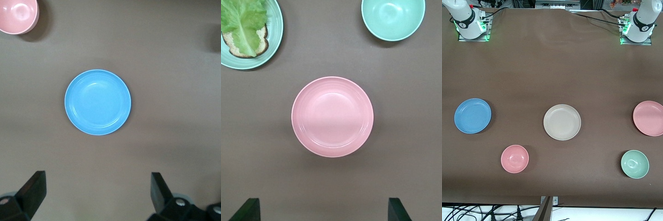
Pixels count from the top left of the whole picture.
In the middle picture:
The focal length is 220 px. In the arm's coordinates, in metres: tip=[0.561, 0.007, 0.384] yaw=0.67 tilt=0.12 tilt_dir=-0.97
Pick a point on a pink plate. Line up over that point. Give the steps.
Pink plate: pixel (332, 116)
Spot straight below the gripper: (335, 113)
Offset right in the picture ~ -0.007 m
Offset up in the picture ~ -0.007 m
Picture right, in the arm's axes = (cos(yaw), sin(yaw)) = (cos(0.67), sin(0.67)) = (0.784, 0.621)
Picture up, in the arm's axes = (-sin(yaw), cos(yaw)) = (-0.621, 0.784)
Move = offset right * picture right + offset up * picture up = -0.007 * (0.784, 0.621) + (-0.007) * (-0.621, 0.784) = (-0.001, -0.010) m
New position = tip + move = (0.561, 0.007) + (-0.001, -0.010) = (0.560, -0.003) m
Length of the move = sqrt((-0.001)**2 + (-0.010)**2) = 0.010 m
Lined up to begin with (within 0.02 m)? 0.010 < 0.02, so yes
